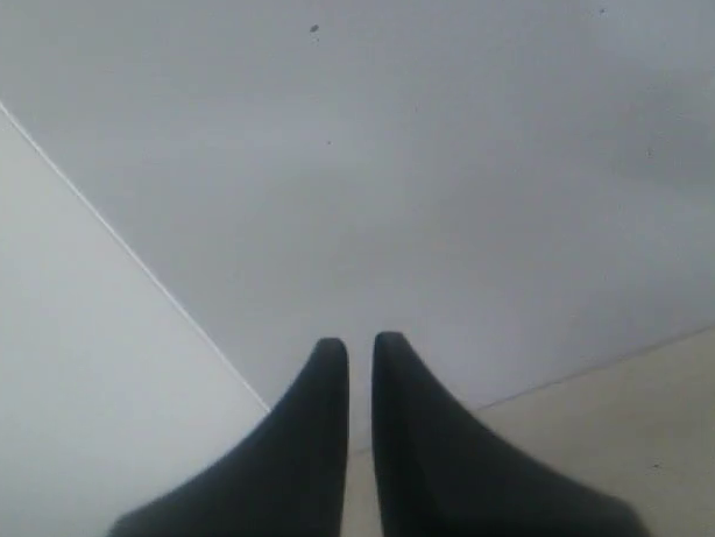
Prompt: Who's closer to the camera, pixel x=462, y=280 or pixel x=699, y=104?
[a] pixel x=699, y=104 [b] pixel x=462, y=280
Response: [a] pixel x=699, y=104

Prompt: the camera and pixel x=271, y=152 more than 200 millimeters apart?
[a] Yes [b] No
Response: [a] Yes

Prompt: What's the depth of pixel x=7, y=188 in this frame?
[a] 502 millimeters [b] 315 millimeters
Response: [a] 502 millimeters

Prompt: distance from camera to pixel x=6, y=57?
[a] 448 millimeters [b] 1340 millimeters [c] 775 millimeters
Response: [a] 448 millimeters

Prompt: Roughly how far is pixel x=699, y=104 from pixel x=6, y=57 in the actual scene?
[a] 245 millimeters [b] 529 millimeters [c] 53 millimeters [d] 114 millimeters
Response: [b] 529 millimeters

